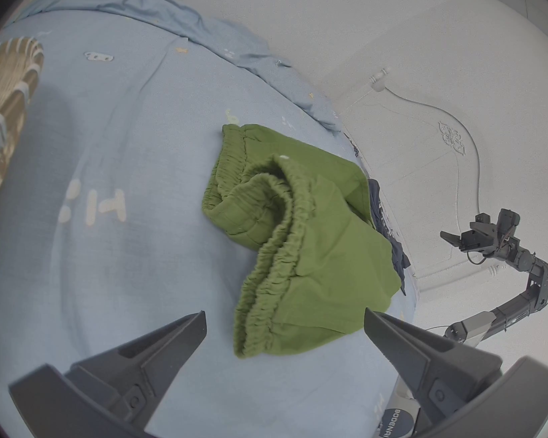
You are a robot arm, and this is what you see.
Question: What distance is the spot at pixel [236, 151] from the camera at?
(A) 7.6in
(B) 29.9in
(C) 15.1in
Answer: A

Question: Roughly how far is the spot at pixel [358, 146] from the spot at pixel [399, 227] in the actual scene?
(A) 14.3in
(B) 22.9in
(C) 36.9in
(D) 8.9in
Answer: B

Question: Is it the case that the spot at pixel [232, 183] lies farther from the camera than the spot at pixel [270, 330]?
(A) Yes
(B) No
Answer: A

